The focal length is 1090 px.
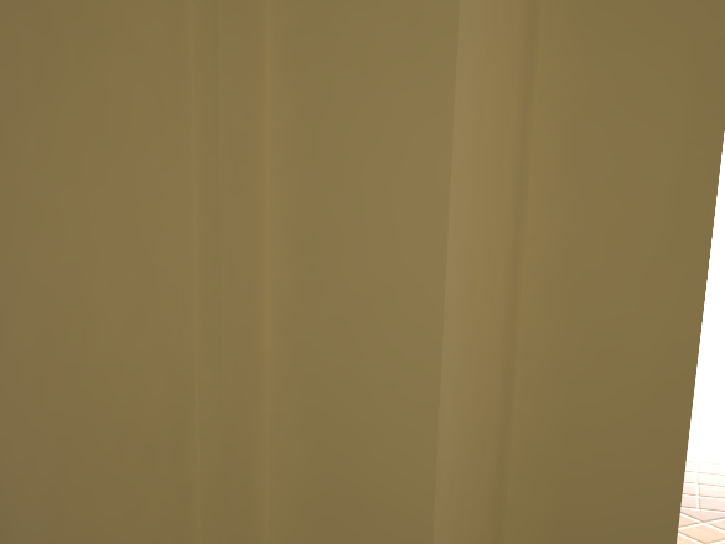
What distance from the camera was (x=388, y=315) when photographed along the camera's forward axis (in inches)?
71.3

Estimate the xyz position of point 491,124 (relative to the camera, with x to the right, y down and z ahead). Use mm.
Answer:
(243, -272, 2100)

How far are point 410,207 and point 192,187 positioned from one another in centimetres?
35

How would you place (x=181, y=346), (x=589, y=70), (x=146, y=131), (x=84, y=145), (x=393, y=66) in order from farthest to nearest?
(x=589, y=70), (x=393, y=66), (x=181, y=346), (x=146, y=131), (x=84, y=145)

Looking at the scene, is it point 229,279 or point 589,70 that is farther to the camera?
point 589,70

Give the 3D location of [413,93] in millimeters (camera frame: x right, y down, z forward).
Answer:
(82, -273, 1766)

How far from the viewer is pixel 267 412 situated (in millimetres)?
1880

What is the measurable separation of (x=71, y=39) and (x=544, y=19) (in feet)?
5.19

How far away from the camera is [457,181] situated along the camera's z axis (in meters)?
1.82

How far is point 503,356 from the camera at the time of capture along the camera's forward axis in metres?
2.52

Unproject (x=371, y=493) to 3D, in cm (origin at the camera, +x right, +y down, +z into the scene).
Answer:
(1, 38, 185)

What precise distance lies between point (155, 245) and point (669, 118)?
1.51m

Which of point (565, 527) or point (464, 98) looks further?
point (565, 527)

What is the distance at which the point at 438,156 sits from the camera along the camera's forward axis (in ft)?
5.79

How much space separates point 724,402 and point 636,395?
8.27 meters

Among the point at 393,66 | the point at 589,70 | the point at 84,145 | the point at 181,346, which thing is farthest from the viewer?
the point at 589,70

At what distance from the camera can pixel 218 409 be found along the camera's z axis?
1.69 m

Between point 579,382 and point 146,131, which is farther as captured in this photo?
point 579,382

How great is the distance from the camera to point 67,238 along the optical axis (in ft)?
4.34

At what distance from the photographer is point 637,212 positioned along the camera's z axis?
2654 millimetres

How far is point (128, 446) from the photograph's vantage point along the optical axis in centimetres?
148

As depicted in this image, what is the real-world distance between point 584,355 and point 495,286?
0.53 metres

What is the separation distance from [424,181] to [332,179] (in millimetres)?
152
